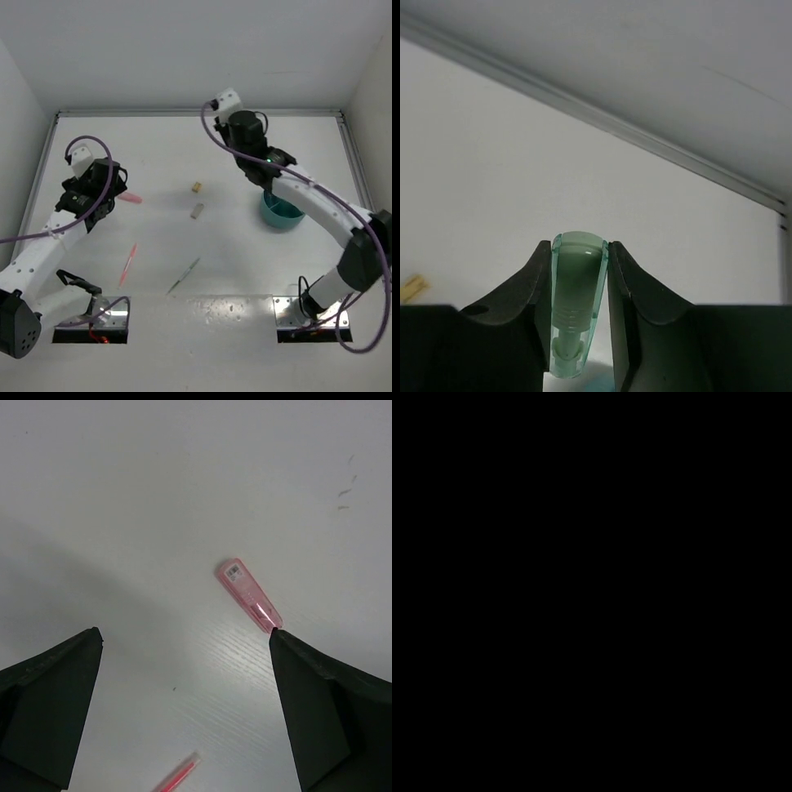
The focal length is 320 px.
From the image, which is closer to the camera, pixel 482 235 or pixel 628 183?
pixel 482 235

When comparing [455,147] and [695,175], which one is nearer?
[455,147]

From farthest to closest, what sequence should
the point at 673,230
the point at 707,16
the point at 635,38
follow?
the point at 673,230 > the point at 635,38 > the point at 707,16

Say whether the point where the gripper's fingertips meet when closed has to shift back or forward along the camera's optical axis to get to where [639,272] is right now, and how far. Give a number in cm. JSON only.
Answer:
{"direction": "back", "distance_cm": 4.6}

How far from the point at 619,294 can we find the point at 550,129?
453 millimetres

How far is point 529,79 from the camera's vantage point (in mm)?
552

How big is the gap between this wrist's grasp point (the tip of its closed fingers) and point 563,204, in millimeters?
324

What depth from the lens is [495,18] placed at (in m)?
0.493

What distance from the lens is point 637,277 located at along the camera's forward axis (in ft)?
0.316

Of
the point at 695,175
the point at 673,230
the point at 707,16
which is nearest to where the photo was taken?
the point at 707,16

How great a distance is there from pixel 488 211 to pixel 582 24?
0.307 metres

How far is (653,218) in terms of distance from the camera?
52.1 cm

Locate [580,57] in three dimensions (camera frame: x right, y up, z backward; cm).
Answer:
(-2.5, 22.6, -52.4)

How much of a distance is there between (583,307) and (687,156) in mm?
526

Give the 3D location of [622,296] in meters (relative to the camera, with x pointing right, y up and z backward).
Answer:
(0.007, -0.026, -0.083)

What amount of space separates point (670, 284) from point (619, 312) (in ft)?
1.393

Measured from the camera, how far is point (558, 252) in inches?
5.40

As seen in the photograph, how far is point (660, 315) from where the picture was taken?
0.212 feet

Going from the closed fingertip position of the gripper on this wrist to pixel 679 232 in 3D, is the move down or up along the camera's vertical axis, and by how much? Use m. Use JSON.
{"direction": "down", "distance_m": 0.036}

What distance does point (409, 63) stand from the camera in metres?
0.462

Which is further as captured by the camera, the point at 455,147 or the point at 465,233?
the point at 455,147

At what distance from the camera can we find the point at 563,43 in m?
0.508

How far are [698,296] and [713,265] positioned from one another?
0.062 metres

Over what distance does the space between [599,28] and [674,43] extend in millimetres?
112

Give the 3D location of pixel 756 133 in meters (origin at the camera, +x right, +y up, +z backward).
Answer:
(0.287, 0.112, -0.580)

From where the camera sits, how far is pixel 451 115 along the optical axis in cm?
45.6

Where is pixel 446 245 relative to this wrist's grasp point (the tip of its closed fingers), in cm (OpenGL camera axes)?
(-17.7, -3.7, -23.8)
